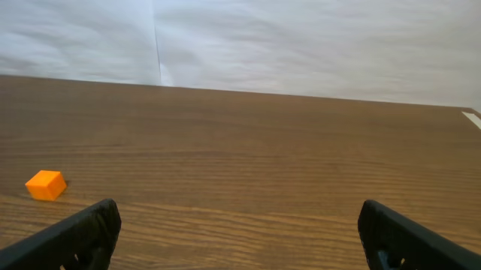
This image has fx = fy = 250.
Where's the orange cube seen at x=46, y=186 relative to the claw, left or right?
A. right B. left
B
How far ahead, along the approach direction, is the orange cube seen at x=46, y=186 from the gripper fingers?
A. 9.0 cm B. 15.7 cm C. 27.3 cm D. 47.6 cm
B
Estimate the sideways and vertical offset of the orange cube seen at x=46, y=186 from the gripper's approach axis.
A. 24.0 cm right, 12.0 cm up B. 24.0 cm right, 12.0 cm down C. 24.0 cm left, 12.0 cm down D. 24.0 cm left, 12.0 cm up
C
